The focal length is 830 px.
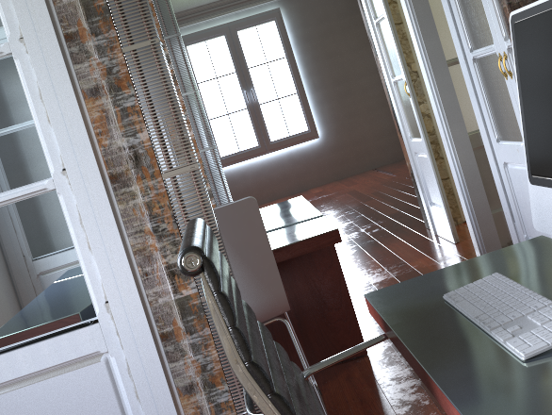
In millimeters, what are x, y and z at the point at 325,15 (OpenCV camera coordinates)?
(728, -2831, 12137)

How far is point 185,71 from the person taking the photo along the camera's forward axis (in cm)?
564

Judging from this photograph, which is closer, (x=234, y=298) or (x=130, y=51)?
(x=234, y=298)

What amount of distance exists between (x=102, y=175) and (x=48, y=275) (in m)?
0.35

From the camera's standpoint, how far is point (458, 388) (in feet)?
3.76

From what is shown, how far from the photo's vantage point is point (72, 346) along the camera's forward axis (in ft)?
8.64

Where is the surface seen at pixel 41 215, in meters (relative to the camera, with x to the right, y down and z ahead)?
(-0.71, 0.02, 2.61)

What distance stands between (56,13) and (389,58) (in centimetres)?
358

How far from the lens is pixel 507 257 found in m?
1.75

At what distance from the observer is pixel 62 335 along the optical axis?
103 inches

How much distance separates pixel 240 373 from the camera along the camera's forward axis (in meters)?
1.18

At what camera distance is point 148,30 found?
251 cm

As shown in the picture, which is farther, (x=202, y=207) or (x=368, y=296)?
(x=202, y=207)

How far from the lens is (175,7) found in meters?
11.3

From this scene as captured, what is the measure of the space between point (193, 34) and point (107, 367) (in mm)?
9783

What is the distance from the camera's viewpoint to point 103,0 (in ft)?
8.26

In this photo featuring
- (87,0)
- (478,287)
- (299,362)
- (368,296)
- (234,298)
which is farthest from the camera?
(299,362)

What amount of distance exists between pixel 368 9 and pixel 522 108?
4.50 metres

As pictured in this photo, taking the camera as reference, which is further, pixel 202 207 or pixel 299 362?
pixel 299 362

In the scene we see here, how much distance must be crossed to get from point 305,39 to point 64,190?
32.6ft

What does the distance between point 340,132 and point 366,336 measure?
8.36 m

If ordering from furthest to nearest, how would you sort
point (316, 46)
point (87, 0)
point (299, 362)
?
point (316, 46) > point (299, 362) > point (87, 0)

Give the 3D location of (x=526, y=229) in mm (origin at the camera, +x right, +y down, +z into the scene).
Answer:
(1209, 108, 3991)
